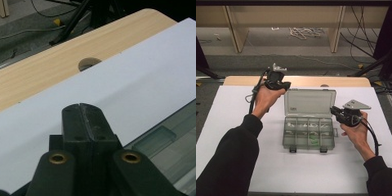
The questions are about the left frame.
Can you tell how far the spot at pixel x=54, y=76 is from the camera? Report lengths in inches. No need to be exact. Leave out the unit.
15

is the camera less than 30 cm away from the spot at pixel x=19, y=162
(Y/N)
Y.

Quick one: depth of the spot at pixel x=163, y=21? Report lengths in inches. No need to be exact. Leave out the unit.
20

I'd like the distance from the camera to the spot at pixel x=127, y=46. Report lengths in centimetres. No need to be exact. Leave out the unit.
45

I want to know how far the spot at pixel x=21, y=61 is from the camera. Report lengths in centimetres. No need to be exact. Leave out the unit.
38

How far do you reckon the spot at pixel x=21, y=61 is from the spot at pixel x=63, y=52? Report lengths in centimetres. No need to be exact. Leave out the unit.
8

